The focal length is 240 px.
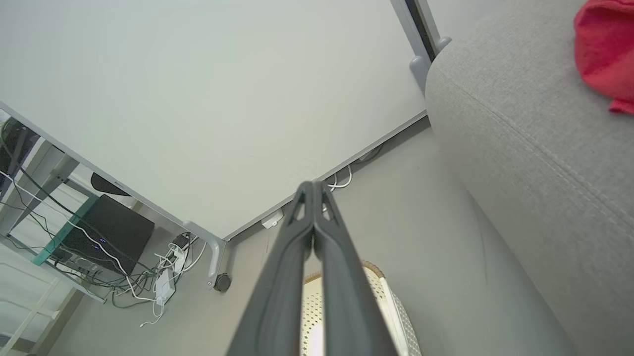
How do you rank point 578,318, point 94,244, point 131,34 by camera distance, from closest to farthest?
point 578,318 < point 131,34 < point 94,244

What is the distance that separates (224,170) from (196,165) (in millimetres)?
87

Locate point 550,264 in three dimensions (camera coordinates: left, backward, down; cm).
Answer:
(-21.5, -20.9, 8.1)

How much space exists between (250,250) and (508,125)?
3.059 feet

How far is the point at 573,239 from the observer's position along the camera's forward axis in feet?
0.56

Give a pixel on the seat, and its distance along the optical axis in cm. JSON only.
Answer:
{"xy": [534, 148], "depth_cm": 20.5}

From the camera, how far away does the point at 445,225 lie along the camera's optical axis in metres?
0.56

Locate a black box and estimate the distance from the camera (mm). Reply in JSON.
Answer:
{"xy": [117, 232], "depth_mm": 1655}

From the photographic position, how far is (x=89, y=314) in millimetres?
1640

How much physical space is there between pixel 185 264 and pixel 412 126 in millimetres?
1254

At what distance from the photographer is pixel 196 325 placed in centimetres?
88.1

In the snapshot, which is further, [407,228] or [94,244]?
[94,244]

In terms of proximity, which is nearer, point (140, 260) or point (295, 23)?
point (295, 23)

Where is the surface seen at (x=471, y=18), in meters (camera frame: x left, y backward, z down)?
(-0.401, -0.598, -0.404)

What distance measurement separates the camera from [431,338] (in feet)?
1.43

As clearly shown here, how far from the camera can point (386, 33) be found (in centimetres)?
60.5

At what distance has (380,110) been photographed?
728 mm

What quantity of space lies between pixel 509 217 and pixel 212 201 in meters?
0.85

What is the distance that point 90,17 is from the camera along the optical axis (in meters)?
0.52
